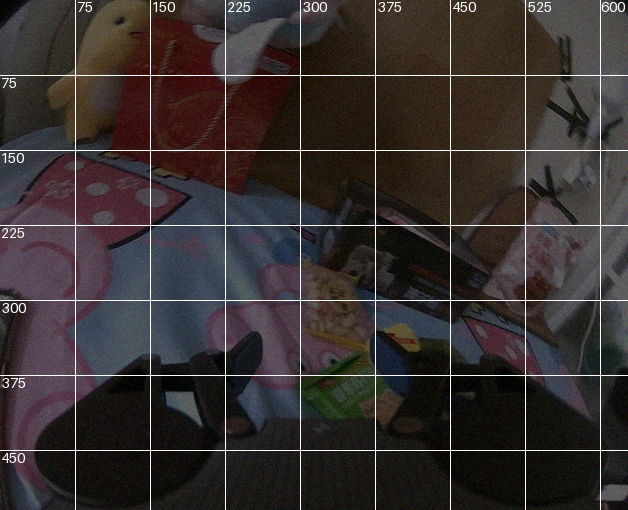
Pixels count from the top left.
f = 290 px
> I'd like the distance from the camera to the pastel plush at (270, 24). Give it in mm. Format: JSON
{"value_mm": 212}
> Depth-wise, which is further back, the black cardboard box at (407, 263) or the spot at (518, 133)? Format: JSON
{"value": "spot at (518, 133)"}
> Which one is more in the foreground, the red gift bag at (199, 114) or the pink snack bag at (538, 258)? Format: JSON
{"value": "red gift bag"}
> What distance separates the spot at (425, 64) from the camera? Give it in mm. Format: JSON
{"value_mm": 340}
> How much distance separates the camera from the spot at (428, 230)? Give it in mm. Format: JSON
{"value_mm": 401}
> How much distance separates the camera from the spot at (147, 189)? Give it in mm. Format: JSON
{"value_mm": 272}
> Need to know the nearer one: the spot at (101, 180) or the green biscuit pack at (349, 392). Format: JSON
{"value": "green biscuit pack at (349, 392)"}
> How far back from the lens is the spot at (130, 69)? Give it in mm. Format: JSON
{"value_mm": 232}
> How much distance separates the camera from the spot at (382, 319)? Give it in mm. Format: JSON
{"value_mm": 286}
